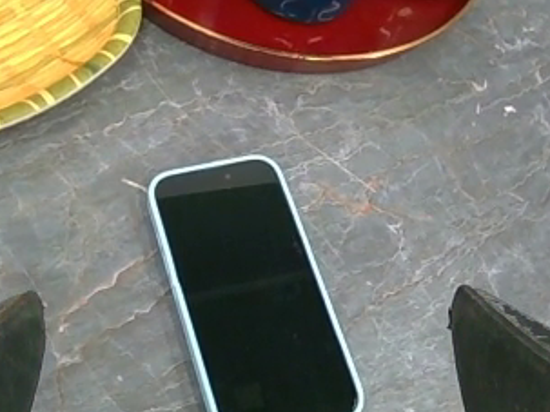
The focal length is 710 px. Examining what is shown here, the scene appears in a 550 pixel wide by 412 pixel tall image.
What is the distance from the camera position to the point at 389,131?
17.25 inches

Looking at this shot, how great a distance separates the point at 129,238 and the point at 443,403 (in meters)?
0.184

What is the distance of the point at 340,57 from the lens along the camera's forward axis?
0.419 metres

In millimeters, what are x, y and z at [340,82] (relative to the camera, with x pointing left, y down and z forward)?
(-40, -76, 446)

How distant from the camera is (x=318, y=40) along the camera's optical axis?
0.449 m

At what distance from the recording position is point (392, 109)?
17.60 inches

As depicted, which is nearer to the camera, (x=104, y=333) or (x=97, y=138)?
(x=104, y=333)

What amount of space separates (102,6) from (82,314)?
6.74 inches

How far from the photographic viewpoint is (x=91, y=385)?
13.01 inches

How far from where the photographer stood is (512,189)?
0.442 metres

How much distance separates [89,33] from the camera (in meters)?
0.389

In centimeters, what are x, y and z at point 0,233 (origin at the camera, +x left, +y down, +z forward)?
(13.7, 1.4, 35.2)

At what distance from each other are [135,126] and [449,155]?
19.1 centimetres

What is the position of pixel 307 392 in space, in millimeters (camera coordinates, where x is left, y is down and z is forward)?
(-16, 90, 342)

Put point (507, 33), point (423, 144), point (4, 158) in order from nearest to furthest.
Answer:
point (4, 158) < point (423, 144) < point (507, 33)

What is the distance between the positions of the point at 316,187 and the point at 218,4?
0.438ft

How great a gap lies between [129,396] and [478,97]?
291mm

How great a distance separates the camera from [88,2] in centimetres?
39.8

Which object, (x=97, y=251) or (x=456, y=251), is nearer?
(x=97, y=251)

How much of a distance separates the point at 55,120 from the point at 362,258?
7.26 inches

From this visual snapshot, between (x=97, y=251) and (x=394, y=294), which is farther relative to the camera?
(x=394, y=294)

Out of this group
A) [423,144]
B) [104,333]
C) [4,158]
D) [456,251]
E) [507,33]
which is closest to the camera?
[104,333]

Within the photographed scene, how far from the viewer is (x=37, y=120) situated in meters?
0.384
